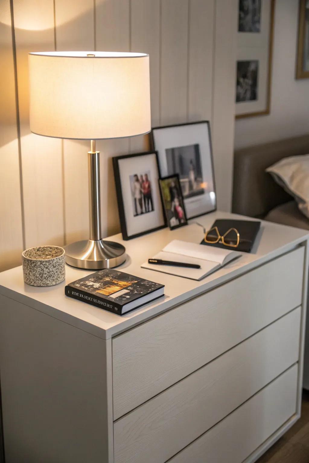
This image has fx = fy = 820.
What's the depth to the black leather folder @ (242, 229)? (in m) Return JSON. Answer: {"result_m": 2.31}
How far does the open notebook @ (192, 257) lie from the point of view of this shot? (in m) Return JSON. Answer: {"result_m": 2.13}
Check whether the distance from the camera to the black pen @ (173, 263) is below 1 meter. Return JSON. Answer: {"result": false}
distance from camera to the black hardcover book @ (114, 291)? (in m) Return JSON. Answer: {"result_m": 1.89}
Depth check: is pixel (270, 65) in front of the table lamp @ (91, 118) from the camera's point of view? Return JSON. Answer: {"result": false}
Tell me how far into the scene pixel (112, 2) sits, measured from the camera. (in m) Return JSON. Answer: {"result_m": 2.20}
